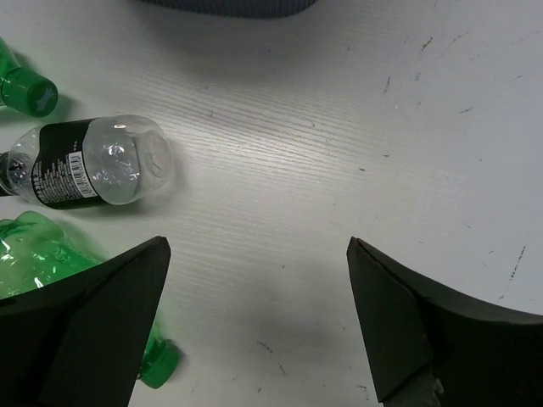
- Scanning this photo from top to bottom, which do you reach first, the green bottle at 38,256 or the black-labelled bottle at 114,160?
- The black-labelled bottle.
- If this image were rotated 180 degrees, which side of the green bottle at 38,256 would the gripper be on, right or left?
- Left.
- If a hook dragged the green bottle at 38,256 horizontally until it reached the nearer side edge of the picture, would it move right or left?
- Left.
